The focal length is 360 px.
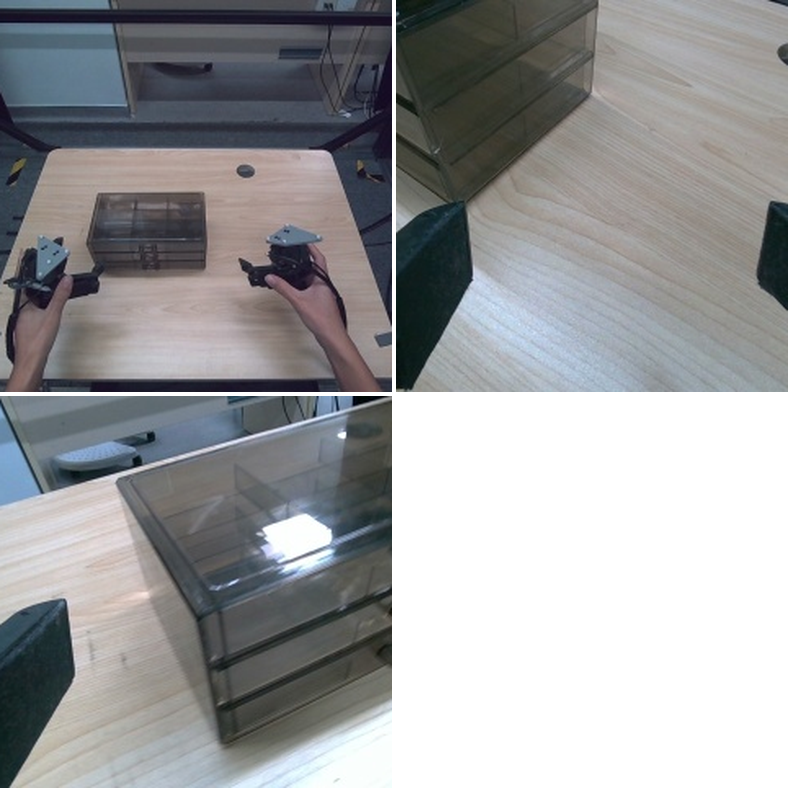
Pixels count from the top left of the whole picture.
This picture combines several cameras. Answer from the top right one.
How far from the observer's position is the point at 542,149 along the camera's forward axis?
0.234 m

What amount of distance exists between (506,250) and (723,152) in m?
0.154

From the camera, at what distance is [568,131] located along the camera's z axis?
0.802 ft

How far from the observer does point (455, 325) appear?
0.164 meters

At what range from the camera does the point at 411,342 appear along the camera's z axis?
0.218ft

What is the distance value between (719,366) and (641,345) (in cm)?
3.6

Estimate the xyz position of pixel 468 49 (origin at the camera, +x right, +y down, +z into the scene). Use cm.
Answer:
(-5.3, -6.3, 15.1)

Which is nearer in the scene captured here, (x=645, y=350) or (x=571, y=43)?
(x=645, y=350)

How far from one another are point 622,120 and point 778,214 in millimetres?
176

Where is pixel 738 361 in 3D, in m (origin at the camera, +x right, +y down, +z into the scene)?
(0.066, 0.075, 0.161)

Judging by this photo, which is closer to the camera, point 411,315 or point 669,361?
point 411,315

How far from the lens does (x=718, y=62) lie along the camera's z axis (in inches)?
11.89

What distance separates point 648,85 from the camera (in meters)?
0.279

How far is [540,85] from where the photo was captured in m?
0.206

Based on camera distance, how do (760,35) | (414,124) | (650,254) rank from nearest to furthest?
(414,124), (650,254), (760,35)

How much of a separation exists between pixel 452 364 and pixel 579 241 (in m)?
0.084

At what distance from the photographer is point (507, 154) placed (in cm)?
21.3
